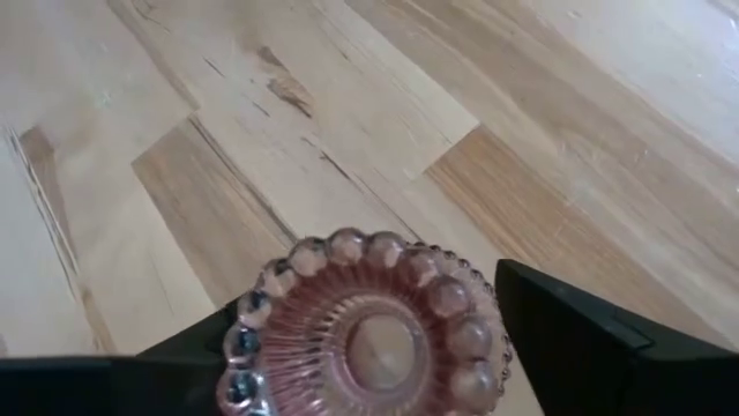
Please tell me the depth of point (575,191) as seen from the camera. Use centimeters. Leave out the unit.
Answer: 14.2
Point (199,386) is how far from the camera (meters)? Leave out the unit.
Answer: 0.048
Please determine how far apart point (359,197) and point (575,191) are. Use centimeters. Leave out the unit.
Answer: 8.5
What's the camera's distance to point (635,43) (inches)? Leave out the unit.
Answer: 6.1
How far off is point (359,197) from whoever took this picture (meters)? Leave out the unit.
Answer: 0.158
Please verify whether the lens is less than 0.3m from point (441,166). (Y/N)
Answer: Y
